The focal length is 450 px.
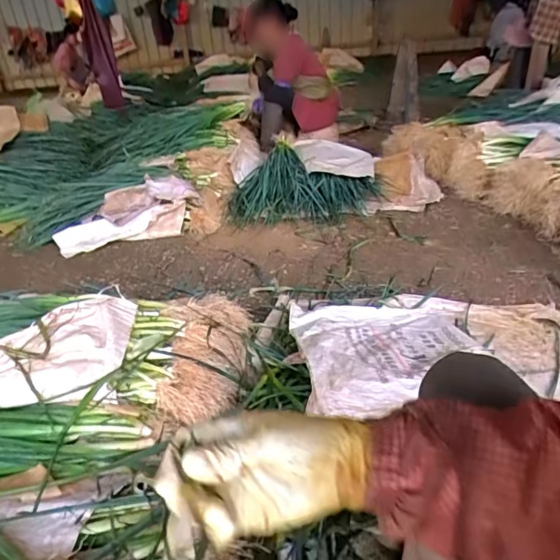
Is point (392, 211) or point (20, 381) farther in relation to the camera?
point (392, 211)

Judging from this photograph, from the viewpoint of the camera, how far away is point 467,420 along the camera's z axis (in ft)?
1.066

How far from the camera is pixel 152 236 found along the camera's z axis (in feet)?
6.038

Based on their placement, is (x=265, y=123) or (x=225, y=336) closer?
(x=225, y=336)

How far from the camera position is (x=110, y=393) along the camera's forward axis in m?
0.782

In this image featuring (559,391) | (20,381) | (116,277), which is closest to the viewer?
(20,381)

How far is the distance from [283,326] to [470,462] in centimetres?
91.1

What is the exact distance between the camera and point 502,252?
1657mm

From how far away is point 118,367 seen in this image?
0.813 m

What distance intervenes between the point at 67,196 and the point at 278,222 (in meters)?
0.878

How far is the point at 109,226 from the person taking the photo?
181.9cm

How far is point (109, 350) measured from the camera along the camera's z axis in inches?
32.62

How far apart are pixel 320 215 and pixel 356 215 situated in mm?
158

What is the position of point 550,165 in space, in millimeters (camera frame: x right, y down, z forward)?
(1114, -472, 1860)

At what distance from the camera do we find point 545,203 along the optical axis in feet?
5.800

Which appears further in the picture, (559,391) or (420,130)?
(420,130)

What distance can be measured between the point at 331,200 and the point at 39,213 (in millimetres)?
1253

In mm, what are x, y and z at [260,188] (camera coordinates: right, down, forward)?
(-89, -418, 2068)

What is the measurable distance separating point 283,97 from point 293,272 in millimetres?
1414

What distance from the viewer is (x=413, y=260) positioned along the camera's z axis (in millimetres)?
1613

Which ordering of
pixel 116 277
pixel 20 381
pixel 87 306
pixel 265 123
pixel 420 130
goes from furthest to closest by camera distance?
pixel 420 130
pixel 265 123
pixel 116 277
pixel 87 306
pixel 20 381

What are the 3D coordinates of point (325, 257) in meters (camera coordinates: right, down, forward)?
(0.164, -0.080, 1.629)

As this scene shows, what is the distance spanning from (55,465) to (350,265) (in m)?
1.105
